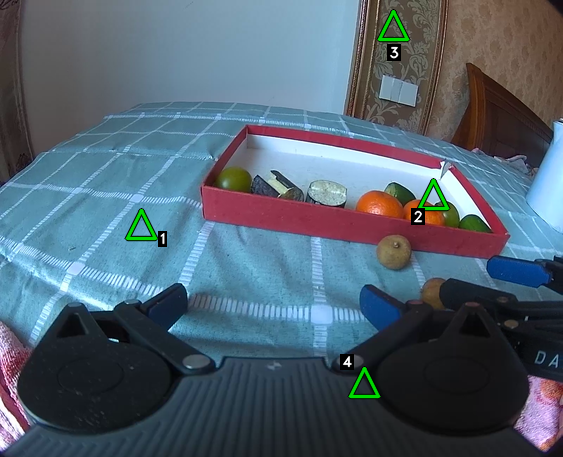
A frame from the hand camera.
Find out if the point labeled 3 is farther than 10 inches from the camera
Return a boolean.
true

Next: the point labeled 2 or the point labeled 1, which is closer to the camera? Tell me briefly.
The point labeled 1 is in front.

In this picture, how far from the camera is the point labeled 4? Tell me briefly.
I'd say 2.0 inches.

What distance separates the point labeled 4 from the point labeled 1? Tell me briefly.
Approximately 8.3 inches.

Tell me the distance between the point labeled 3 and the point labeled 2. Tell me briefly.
I get 29.7 inches.

